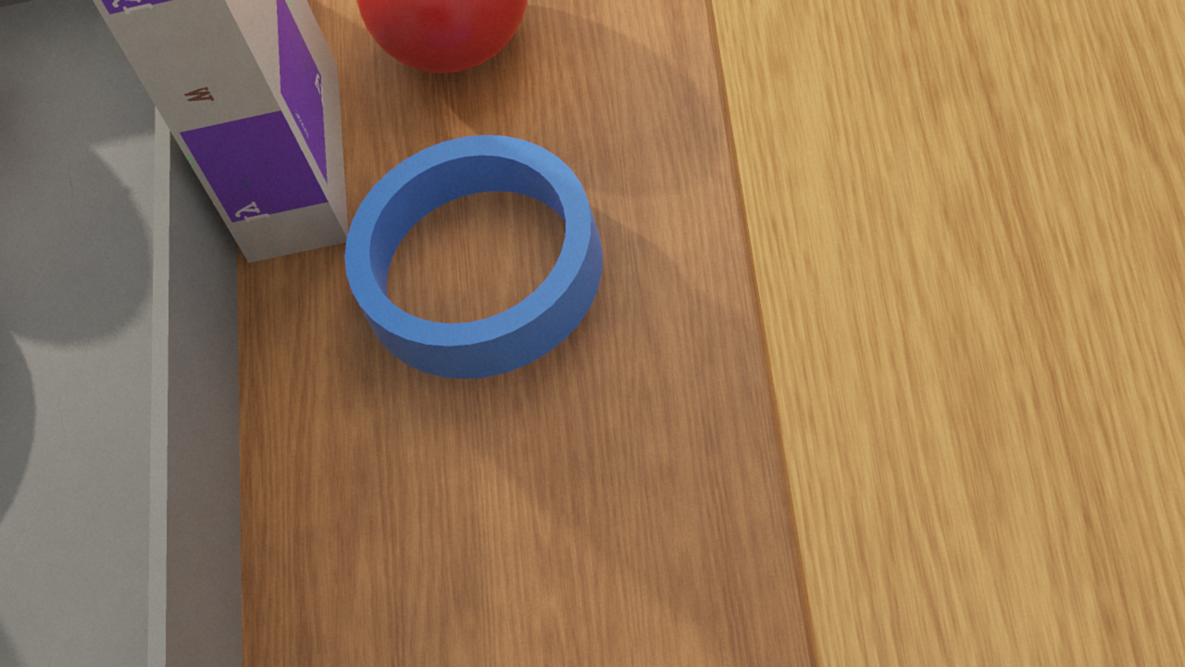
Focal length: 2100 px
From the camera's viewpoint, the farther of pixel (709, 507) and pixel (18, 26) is pixel (18, 26).
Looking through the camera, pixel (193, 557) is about 27.9 inches away.
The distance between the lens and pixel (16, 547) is 30.7 inches.
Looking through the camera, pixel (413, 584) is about 29.3 inches away.
